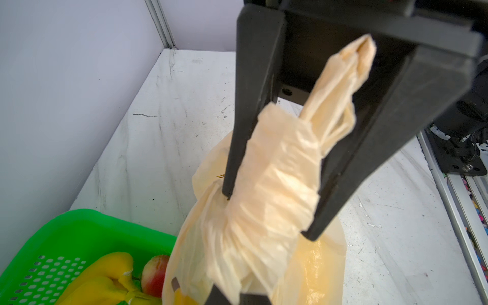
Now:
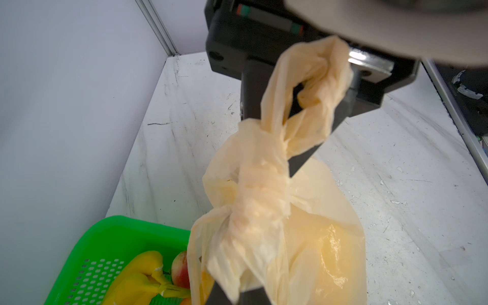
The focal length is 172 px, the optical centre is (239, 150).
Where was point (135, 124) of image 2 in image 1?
[118, 111]
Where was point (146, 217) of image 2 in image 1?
[119, 213]
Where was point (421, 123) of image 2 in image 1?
[399, 154]
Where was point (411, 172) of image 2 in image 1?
[386, 198]
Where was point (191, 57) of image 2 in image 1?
[189, 53]
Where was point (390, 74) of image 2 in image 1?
moved
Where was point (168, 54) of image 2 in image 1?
[165, 46]
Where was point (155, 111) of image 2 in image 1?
[143, 102]
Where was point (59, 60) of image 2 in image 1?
[41, 28]
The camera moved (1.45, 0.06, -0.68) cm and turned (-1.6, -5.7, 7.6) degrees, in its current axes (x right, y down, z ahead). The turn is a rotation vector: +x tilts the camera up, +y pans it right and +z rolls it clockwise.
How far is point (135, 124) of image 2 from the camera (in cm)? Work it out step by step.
Match in image 1: (118, 111)
Lens distortion: small
Corrected for the turn = (118, 111) rotated by (1.6, 5.7, -7.6) degrees = (137, 123)
Disparity in x = 137 − 135 = 2 px, too small to triangulate
Depth by eye ≈ 49.8 cm
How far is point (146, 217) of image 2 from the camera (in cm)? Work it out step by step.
Match in image 1: (119, 213)
Lens distortion: small
Corrected for the turn = (119, 213) rotated by (1.6, 5.7, -7.6) degrees = (152, 217)
Disparity in x = 152 − 146 = 6 px, too small to triangulate
Depth by eye ≈ 36.8 cm
